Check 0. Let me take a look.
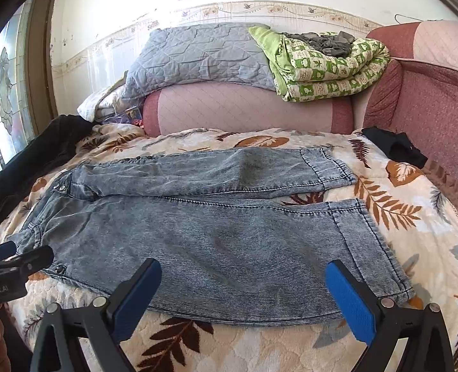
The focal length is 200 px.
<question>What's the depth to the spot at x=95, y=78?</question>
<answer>45.6 inches</answer>
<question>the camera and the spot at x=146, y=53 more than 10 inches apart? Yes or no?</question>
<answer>yes</answer>
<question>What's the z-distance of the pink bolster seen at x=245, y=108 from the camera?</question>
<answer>24.4 inches</answer>
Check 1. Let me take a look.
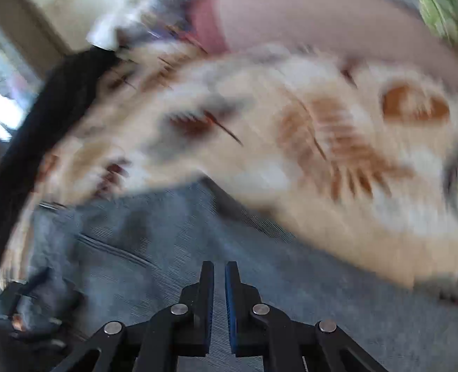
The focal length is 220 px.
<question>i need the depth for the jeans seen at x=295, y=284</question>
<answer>5.4 inches</answer>
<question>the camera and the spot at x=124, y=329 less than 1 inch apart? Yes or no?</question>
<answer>no</answer>
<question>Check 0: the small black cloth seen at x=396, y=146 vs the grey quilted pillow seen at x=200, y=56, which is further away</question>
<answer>the grey quilted pillow</answer>
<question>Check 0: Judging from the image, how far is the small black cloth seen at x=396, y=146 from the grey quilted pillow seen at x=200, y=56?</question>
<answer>25.8 inches</answer>
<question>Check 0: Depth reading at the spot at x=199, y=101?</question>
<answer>25.1 inches</answer>
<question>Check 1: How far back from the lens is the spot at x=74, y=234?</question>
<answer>7.2 inches</answer>
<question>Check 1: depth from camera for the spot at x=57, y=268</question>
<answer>6.7 inches</answer>
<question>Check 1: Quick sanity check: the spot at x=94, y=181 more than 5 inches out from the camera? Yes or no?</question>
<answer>yes</answer>
